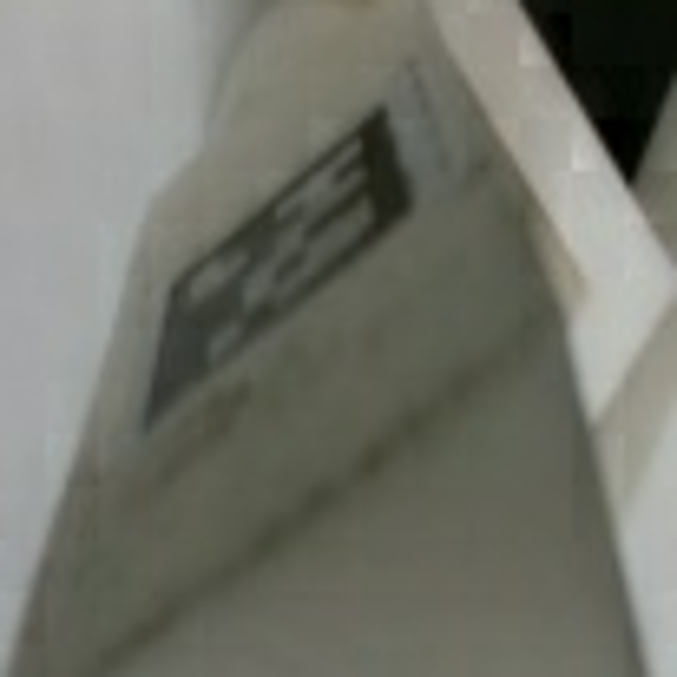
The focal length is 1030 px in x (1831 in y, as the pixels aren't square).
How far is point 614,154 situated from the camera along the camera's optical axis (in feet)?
0.451

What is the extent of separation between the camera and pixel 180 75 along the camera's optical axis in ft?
0.427

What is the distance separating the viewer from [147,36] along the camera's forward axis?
12.9 centimetres

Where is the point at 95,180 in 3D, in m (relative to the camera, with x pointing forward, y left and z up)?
(0.132, 0.031, 0.011)

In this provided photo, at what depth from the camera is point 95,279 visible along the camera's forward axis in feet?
0.441

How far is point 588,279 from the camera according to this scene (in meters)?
0.114

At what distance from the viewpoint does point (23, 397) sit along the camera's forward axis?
0.137 m

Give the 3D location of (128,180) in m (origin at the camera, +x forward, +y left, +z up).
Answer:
(0.132, 0.027, 0.011)

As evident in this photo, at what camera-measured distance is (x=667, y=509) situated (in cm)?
11.7

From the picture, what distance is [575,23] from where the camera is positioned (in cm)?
13.4

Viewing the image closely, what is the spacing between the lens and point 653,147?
0.448ft
